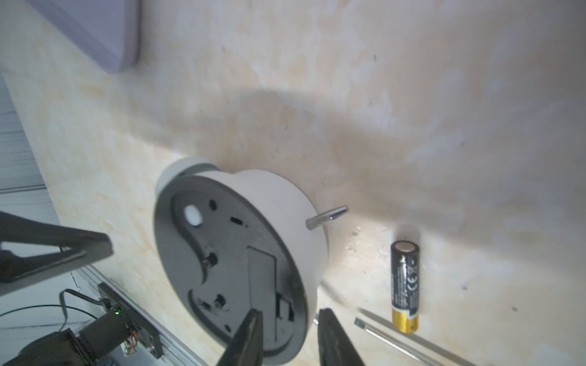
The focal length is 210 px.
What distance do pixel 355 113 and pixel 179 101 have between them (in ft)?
0.474

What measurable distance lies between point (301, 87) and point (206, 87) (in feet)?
0.259

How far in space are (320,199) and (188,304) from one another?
0.367 feet

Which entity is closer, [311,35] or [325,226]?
[311,35]

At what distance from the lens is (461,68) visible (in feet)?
0.272

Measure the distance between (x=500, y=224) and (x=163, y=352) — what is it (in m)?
0.507

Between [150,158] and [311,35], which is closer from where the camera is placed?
[311,35]

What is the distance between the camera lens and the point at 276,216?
0.315 ft

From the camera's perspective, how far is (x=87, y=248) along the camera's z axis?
0.133 m

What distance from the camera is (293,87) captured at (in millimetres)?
120

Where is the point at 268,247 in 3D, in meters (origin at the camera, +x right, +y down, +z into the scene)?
(-0.010, 0.023, 0.092)

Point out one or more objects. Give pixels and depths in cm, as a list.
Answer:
- battery (406, 285): 11.1 cm
- alarm (241, 262): 10.5 cm

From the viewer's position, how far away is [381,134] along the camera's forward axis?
105mm

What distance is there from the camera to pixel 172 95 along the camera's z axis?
6.78 inches

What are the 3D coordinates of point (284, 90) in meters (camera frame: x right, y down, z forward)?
(-0.003, -0.057, 0.123)

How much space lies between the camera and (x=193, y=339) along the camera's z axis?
0.306 meters

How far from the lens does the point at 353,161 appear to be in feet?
0.380

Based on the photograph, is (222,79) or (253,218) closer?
(253,218)
